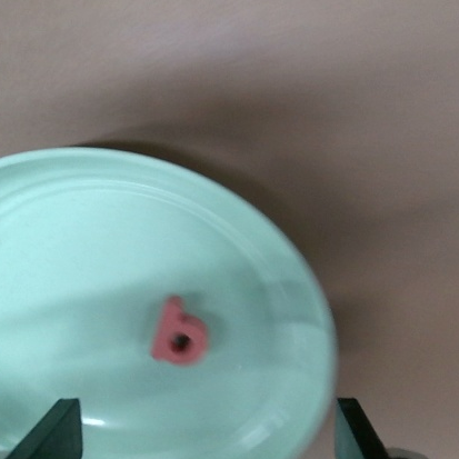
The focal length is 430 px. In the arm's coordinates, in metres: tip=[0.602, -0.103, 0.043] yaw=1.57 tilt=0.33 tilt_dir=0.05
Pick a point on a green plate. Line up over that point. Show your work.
Green plate: pixel (27, 278)
Going straight down, the gripper lands at: (213, 333)
Error right in the picture: about -0.083 m
Error up in the picture: about 0.033 m
Picture right, in the arm's axes = (cos(yaw), sin(yaw)) = (cos(1.57), sin(1.57)) = (0.001, 1.000)
Picture up, in the arm's axes = (-sin(yaw), cos(yaw)) = (-1.000, 0.001)
Move = error right * picture right + error up * picture up = -0.083 * (0.001, 1.000) + 0.033 * (-1.000, 0.001) = (-0.033, -0.083) m
New position = tip + move = (0.602, -0.103) + (-0.033, -0.083) = (0.569, -0.186) m
Distance to move = sqrt((-0.033)^2 + (-0.083)^2) = 0.089 m
Lined up before the move (within 0.02 m)? 0.089 >= 0.02, so no
